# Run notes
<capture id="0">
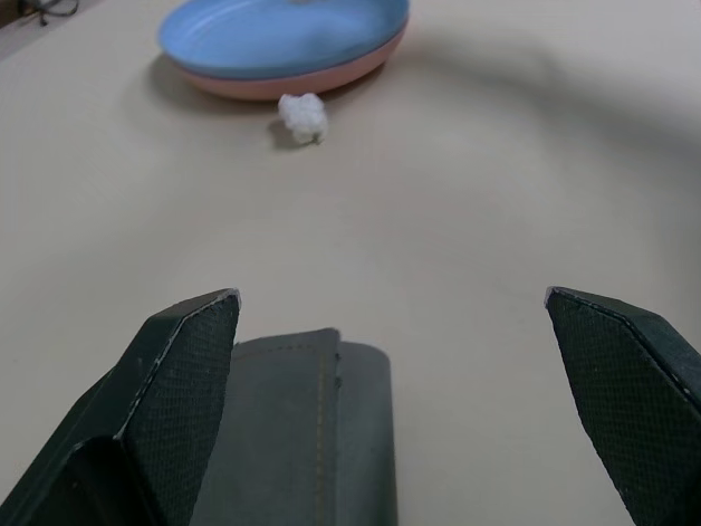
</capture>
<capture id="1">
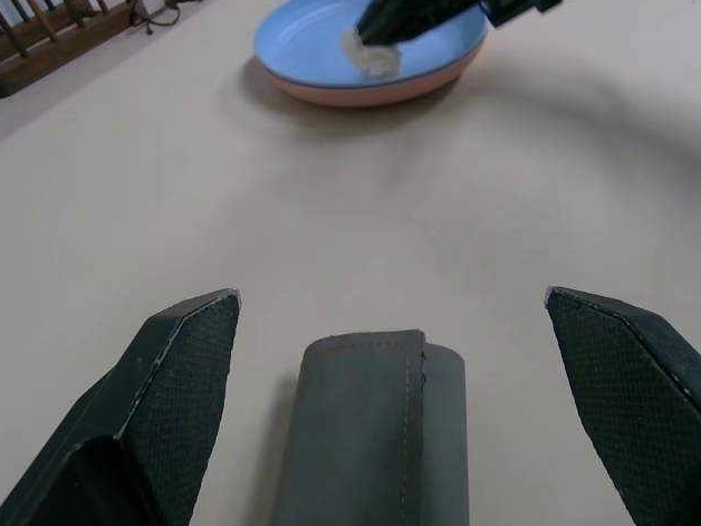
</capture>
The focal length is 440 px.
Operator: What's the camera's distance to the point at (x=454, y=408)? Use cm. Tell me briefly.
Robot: Roughly 15.1 centimeters from the viewpoint.
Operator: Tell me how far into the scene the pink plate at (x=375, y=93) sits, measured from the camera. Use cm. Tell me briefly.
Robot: 29.5 centimeters or so.
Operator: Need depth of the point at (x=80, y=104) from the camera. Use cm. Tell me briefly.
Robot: It's 40.5 centimeters away.
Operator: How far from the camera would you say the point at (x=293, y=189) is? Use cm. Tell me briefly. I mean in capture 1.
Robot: 27.6 centimeters or so.
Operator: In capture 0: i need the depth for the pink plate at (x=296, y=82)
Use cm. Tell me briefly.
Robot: That's 28.2 centimeters.
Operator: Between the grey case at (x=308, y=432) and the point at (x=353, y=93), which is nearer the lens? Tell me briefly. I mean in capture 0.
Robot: The nearer one is the grey case at (x=308, y=432).
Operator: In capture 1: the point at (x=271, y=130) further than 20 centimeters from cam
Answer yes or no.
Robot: yes
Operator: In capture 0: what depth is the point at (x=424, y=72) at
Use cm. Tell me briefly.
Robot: 32.1 centimeters, roughly.
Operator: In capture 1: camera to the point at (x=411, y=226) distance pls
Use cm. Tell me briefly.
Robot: Roughly 24.2 centimeters from the viewpoint.
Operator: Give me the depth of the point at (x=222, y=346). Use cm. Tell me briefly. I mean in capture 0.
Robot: Roughly 8.9 centimeters.
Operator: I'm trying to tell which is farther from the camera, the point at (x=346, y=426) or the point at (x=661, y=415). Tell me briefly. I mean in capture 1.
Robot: the point at (x=346, y=426)
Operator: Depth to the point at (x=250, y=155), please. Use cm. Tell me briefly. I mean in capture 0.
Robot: Somewhere near 27.1 centimeters.
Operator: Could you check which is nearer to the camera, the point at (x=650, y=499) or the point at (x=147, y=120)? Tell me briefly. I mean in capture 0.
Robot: The point at (x=650, y=499) is closer to the camera.
